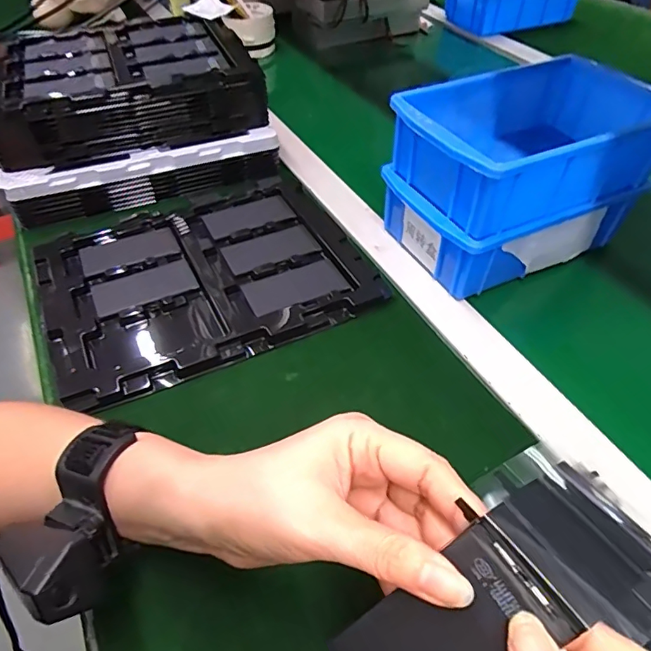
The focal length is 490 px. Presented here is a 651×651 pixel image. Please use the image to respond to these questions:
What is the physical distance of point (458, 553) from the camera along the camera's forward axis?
0.590 ft

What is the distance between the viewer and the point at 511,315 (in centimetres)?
48.2

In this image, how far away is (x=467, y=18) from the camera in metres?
0.90

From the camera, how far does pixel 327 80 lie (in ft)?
2.68

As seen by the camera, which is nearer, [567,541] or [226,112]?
[567,541]

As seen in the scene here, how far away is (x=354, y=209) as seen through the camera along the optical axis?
1.658ft

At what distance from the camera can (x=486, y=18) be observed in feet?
2.90

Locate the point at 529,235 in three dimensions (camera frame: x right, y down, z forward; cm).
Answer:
(16.4, -7.2, 41.0)

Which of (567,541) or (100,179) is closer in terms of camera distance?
(567,541)

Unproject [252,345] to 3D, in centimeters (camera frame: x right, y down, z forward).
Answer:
(-6.0, 1.7, 39.5)

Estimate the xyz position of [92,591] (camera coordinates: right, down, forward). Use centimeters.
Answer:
(-10.4, 11.9, 20.9)

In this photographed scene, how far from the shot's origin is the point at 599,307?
1.629 ft

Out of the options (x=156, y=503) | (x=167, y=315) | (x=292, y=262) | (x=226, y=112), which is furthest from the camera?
(x=226, y=112)

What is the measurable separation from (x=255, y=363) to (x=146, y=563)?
16.5cm

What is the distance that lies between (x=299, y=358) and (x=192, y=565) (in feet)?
0.57

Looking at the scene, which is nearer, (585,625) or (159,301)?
(585,625)

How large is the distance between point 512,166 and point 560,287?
0.19 m

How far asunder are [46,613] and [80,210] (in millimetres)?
423

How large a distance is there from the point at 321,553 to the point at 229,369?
0.22m

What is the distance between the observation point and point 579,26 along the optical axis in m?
0.93

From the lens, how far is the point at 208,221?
1.691 feet

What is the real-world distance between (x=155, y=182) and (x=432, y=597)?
485 mm

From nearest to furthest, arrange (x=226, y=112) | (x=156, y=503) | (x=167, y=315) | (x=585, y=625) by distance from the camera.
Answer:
(x=585, y=625) < (x=156, y=503) < (x=167, y=315) < (x=226, y=112)
